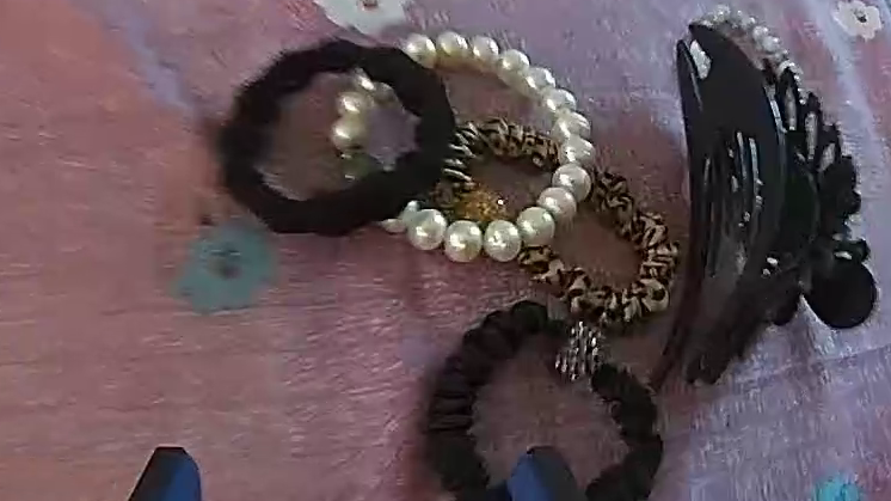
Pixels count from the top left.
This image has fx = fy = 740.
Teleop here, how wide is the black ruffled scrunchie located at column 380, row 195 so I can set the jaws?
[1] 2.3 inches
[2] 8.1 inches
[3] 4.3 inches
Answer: 1
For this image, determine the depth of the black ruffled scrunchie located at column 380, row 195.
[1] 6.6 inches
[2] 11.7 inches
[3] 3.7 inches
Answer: 1
